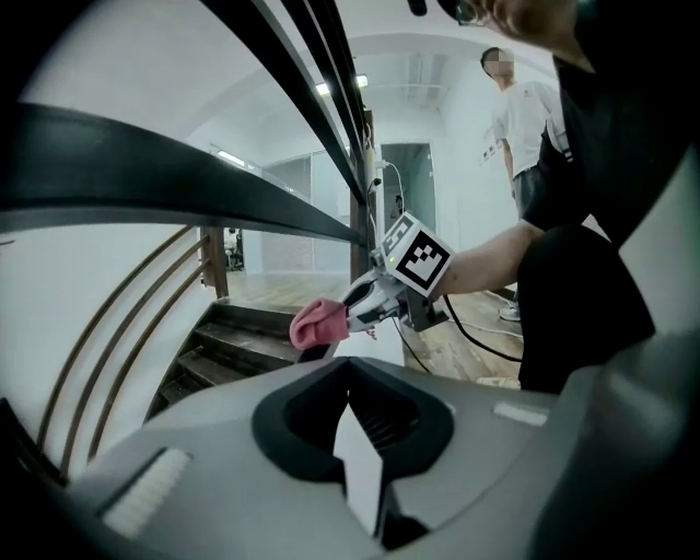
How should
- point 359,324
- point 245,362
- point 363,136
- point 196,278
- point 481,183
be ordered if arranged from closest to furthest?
point 359,324 < point 363,136 < point 245,362 < point 196,278 < point 481,183

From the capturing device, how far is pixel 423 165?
230.0 centimetres

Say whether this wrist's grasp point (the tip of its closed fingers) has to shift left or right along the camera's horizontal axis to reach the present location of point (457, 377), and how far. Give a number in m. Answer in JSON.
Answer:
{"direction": "right", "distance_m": 0.331}

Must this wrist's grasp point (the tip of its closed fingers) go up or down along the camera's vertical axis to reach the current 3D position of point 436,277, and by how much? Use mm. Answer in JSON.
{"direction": "up", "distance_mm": 56}

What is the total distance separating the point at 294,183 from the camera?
2685 millimetres

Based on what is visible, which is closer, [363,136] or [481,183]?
[363,136]

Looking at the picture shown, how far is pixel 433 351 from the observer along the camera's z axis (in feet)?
1.847

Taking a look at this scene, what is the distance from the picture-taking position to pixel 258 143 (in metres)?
2.534

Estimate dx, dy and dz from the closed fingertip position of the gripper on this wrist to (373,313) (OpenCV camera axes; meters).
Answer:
(0.025, -0.010, 0.101)

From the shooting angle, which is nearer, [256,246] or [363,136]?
[363,136]

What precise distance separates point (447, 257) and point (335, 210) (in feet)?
8.815

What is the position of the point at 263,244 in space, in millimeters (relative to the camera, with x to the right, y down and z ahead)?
(-1637, -686, 2955)

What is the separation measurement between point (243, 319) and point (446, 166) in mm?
3253

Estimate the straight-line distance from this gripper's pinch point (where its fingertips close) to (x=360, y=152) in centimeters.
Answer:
66.8

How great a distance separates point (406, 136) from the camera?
2115mm

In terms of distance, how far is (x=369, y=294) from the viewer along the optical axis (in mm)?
223

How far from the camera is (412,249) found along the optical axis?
0.533ft

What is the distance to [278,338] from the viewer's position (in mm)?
939

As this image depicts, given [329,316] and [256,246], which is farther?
[256,246]

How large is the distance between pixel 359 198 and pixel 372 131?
574 mm

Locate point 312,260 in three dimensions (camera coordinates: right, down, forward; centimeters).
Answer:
(-60.8, -32.6, 277.5)

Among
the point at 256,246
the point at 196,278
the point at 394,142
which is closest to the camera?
the point at 196,278

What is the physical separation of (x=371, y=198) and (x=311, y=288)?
114.5cm

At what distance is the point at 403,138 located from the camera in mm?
2135

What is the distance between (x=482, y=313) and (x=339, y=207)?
7.890 feet

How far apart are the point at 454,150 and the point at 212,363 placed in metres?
3.512

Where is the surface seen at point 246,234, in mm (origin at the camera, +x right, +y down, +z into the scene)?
(-1810, -813, 2638)
